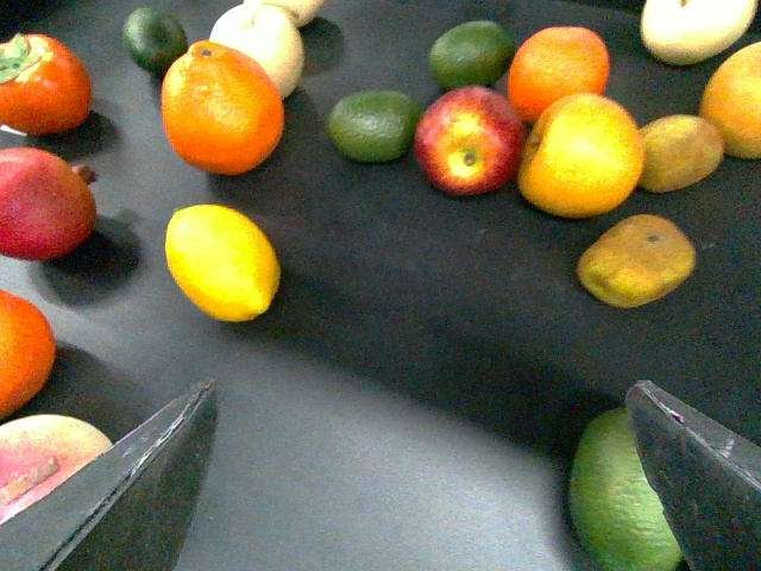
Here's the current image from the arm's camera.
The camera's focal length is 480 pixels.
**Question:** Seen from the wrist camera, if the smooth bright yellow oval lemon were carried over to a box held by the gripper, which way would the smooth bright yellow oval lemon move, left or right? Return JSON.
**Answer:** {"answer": "right"}

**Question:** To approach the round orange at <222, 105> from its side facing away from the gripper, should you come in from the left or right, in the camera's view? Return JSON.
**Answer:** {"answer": "left"}

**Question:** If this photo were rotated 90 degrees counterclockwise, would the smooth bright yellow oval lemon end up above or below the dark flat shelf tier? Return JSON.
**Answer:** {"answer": "below"}

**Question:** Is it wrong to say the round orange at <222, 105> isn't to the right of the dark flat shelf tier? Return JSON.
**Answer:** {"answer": "no"}

